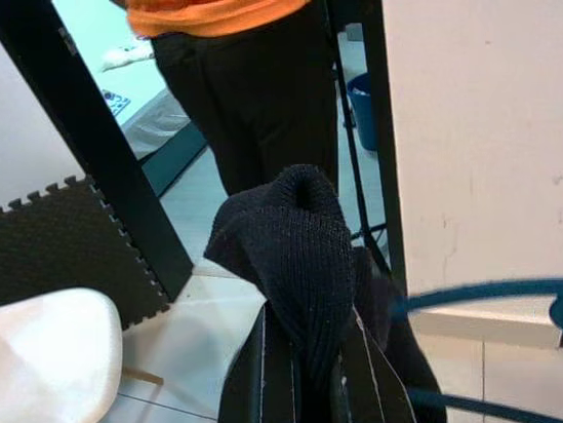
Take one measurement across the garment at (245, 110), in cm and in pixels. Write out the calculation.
True size ≈ 28.9 cm
Endpoints: (194, 122), (335, 92)
Size in pixels = √((335 − 194)² + (122 − 92)²) = 144 px
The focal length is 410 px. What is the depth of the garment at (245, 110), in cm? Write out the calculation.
Distance from the camera = focal length × true size ÷ size in pixels = 410 × 28.9 ÷ 144 = 82.3 cm
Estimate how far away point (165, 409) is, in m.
1.016
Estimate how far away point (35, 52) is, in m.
0.932
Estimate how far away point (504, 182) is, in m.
0.759
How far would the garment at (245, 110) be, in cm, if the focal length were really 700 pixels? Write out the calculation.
Distance from the camera = focal length × true size ÷ size in pixels = 700 × 28.9 ÷ 144 = 140.5 cm
